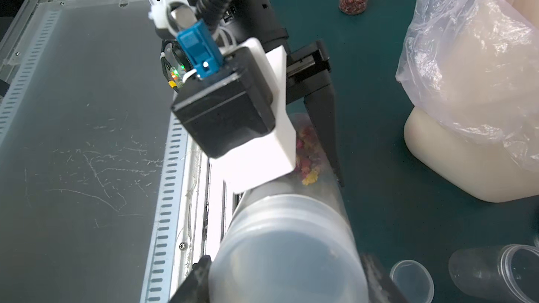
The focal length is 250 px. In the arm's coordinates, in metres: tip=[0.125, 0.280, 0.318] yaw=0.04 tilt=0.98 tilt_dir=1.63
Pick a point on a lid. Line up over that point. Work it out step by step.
Lid: pixel (410, 276)
Spot straight below the gripper: (290, 276)
Error right in the picture ≈ 0.170 m
Error up in the picture ≈ 0.001 m
Picture right, in the arm's axes = (cos(yaw), sin(yaw)) = (cos(0.04), sin(0.04)) = (0.999, 0.040)
Picture up, in the arm's axes = (-sin(yaw), cos(yaw)) = (-0.040, 0.999)
Move = error right * picture right + error up * picture up = 0.170 * (0.999, 0.040) + 0.001 * (-0.040, 0.999) = (0.170, 0.008) m
Target = tip + move = (0.125, 0.280) + (0.170, 0.008) = (0.295, 0.288) m
Length of the move = sqrt(0.170^2 + 0.008^2) = 0.170 m
Lined up before moving (within 0.02 m)? 0.170 >= 0.02, so no
